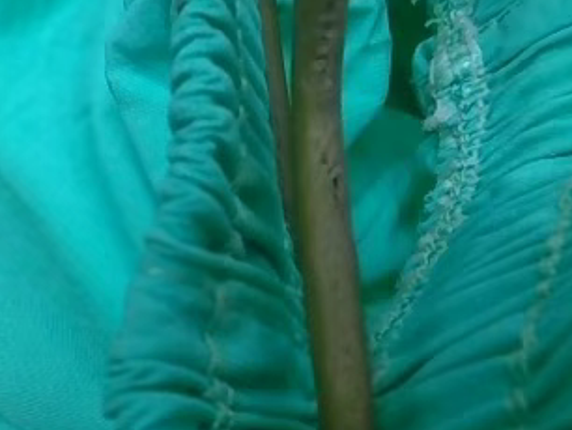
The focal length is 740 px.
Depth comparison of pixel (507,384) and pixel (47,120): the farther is pixel (47,120).
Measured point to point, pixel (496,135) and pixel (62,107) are 6.2 centimetres apart.
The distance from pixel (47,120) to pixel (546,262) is 7.3 centimetres.
